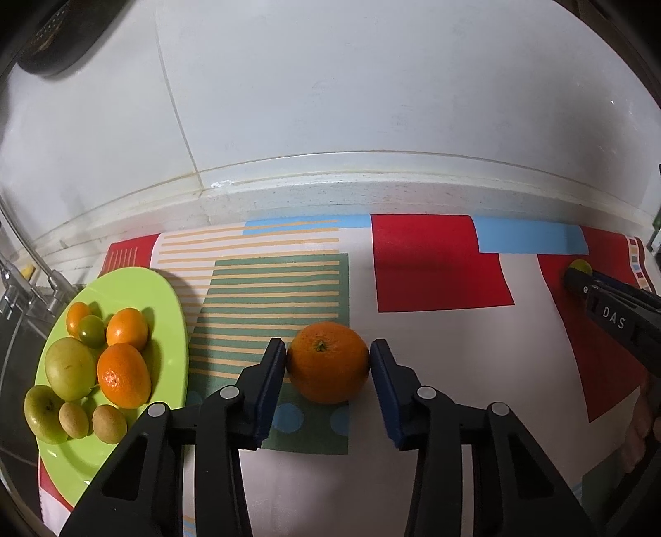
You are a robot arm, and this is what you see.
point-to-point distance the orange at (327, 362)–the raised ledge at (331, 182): 13.6 centimetres.
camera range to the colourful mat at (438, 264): 17.0 centimetres.
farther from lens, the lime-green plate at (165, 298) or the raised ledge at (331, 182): The raised ledge.
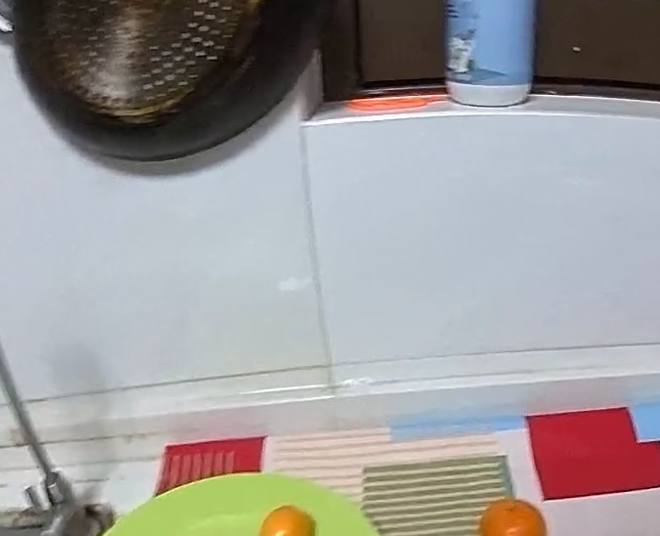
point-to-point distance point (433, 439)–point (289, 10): 31.8 centimetres.
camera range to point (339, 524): 35.8 centimetres.
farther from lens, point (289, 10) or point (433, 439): Point (433, 439).
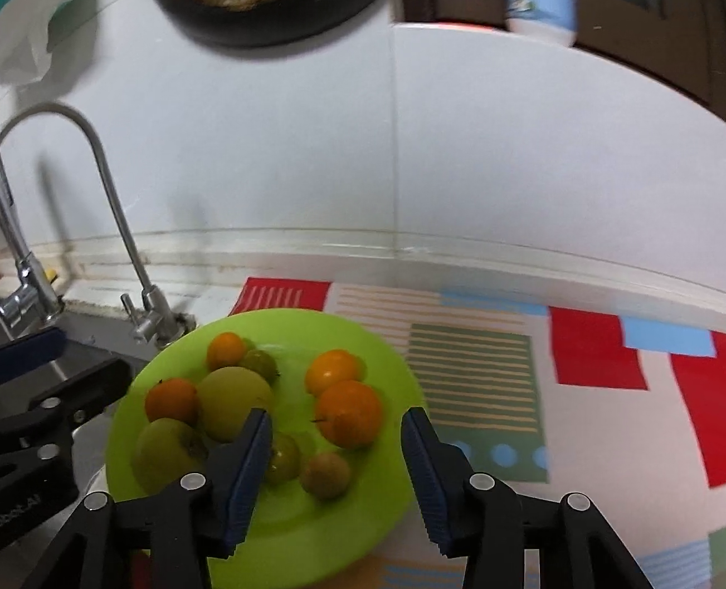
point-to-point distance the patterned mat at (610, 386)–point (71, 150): 64.3 centimetres.
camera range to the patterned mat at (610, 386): 22.5 centimetres.
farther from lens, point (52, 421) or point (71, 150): Point (71, 150).
